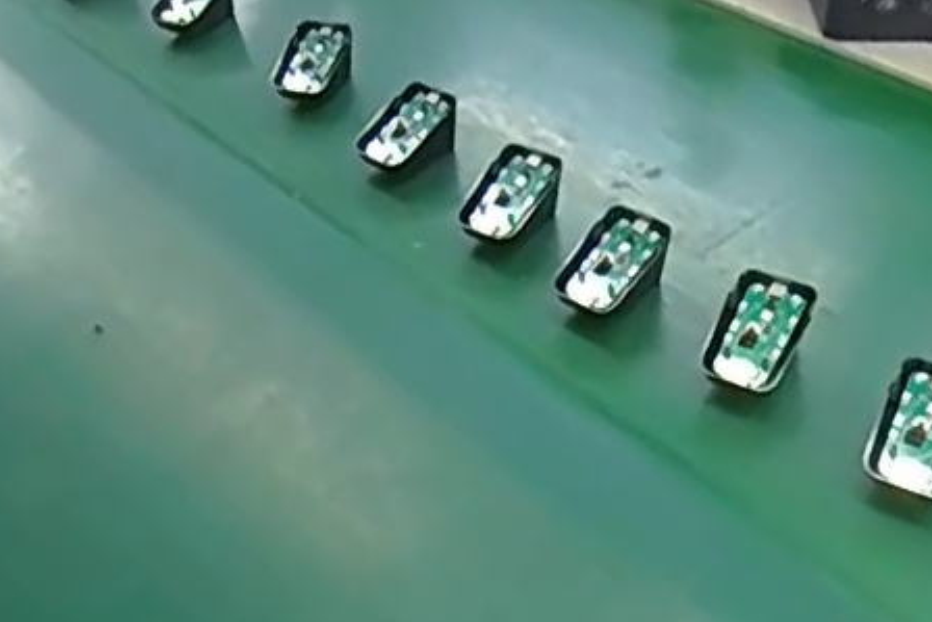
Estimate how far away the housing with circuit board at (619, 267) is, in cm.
65.6
